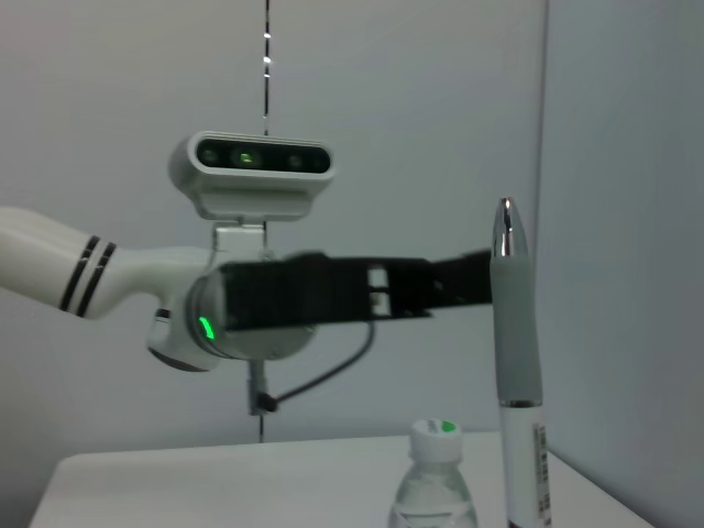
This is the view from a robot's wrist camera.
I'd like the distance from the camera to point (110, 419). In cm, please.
About 81.6 centimetres.
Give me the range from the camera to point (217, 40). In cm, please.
I'd estimate 80.4 centimetres.
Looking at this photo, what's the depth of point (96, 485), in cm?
I'd estimate 71.1 centimetres.
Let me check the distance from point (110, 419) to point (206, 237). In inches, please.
9.8 inches or so.
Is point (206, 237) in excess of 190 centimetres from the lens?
no
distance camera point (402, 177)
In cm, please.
Roughly 87.2 centimetres.
